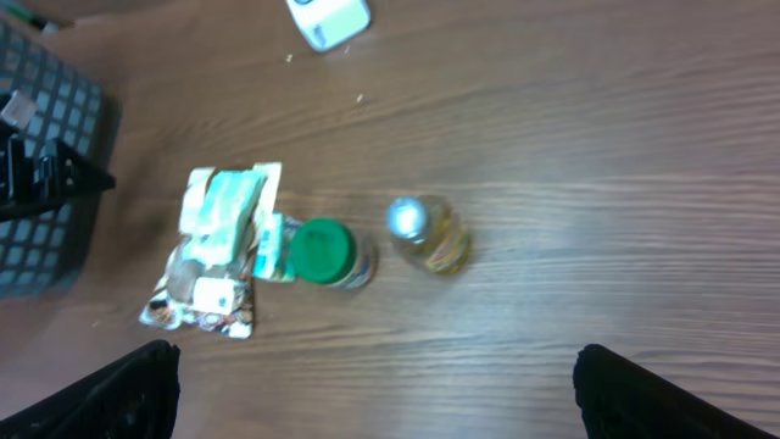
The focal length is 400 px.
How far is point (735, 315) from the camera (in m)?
0.337
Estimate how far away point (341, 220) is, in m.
0.489
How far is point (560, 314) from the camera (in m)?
0.384
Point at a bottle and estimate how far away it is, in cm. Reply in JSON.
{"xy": [429, 231], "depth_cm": 30.0}
